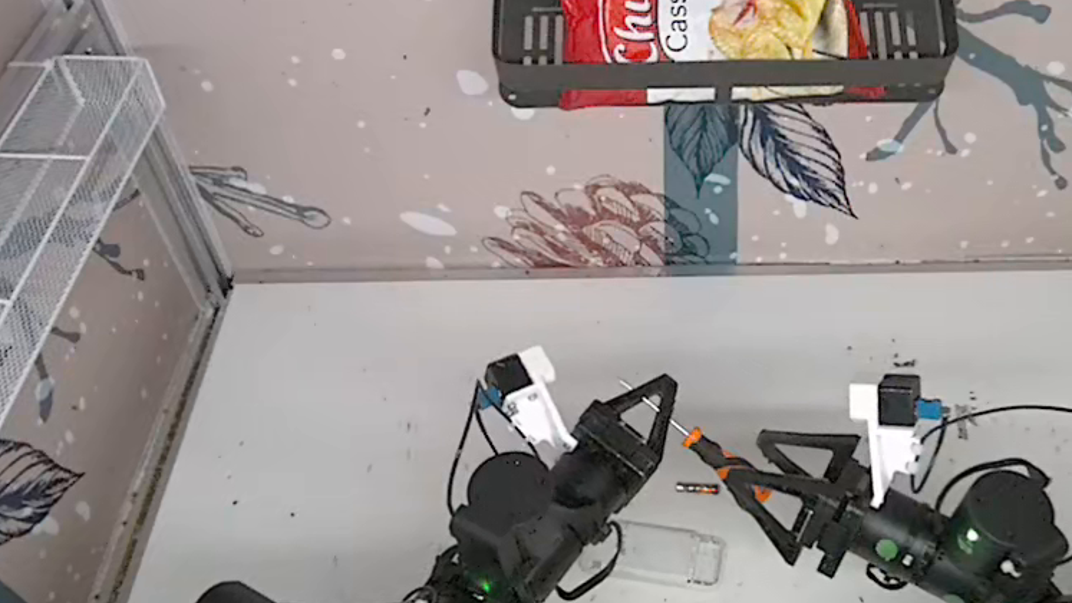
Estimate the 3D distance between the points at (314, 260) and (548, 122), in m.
0.354
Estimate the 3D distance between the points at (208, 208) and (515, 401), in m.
0.621
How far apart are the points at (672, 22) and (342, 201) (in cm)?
50.1
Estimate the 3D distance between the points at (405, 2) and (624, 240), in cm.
37.2
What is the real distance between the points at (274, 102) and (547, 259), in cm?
35.1
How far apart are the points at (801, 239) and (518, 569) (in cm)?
67.6
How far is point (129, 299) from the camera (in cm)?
112.9
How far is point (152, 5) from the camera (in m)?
1.011
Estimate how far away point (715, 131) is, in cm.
114.9
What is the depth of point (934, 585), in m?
0.748
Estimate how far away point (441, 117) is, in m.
1.126
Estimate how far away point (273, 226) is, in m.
1.232
